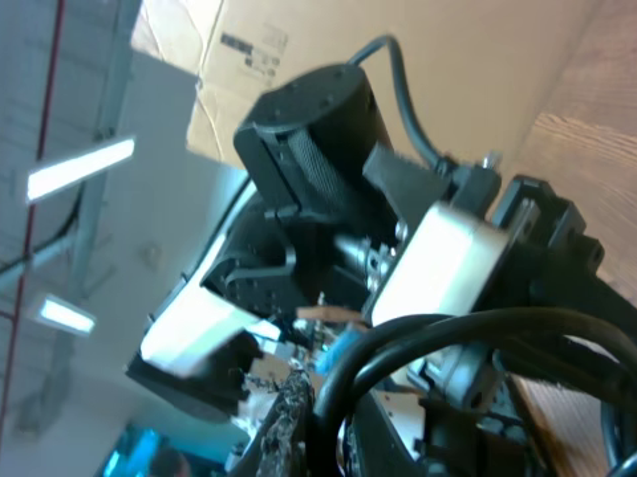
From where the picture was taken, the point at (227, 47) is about 887 mm away.
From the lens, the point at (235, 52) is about 890 mm away.
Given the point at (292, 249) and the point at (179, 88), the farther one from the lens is the point at (179, 88).
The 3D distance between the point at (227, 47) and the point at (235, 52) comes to 19 mm.
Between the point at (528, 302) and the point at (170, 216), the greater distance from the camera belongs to the point at (170, 216).
